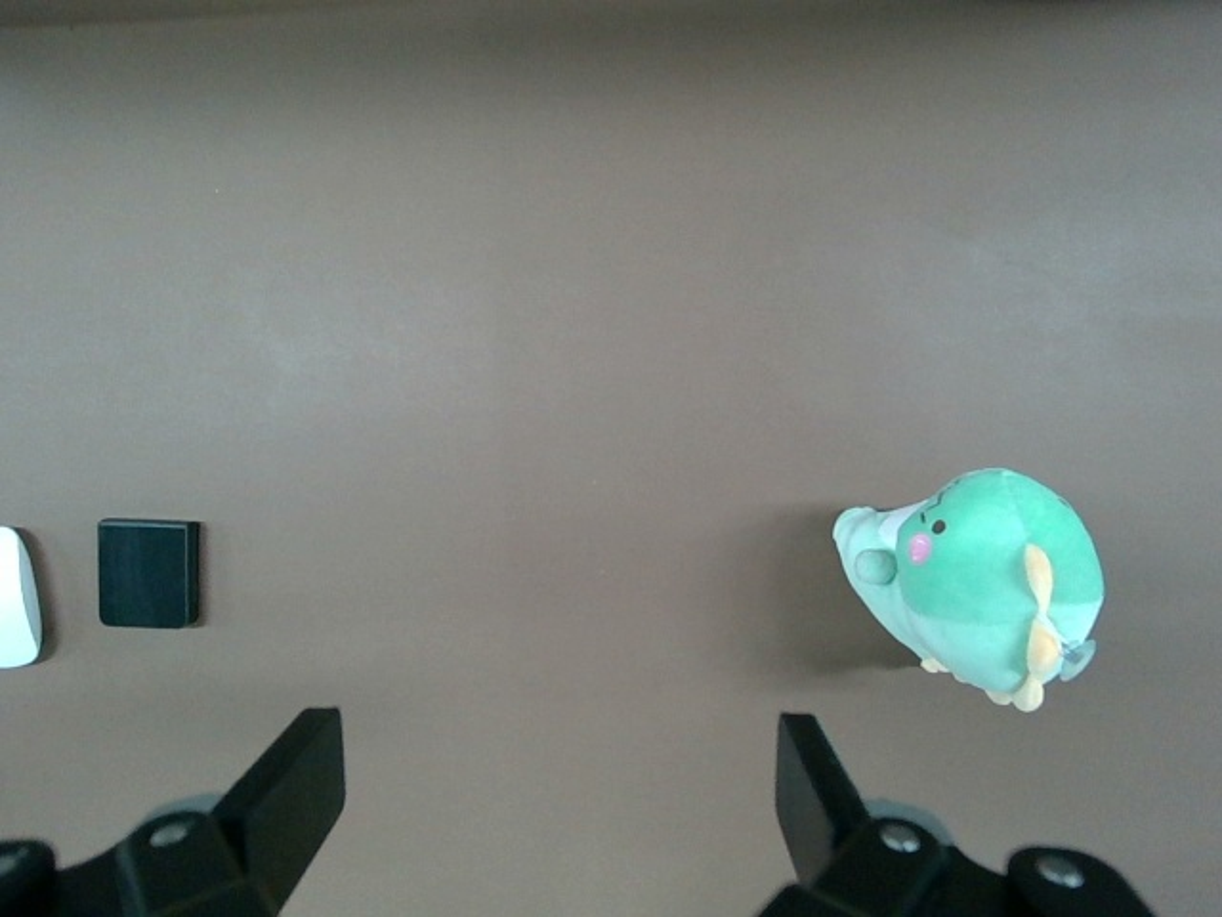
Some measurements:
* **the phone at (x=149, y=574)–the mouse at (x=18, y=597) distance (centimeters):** 10.4
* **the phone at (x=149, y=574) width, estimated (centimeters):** 7.9
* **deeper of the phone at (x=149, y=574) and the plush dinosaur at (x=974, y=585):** phone
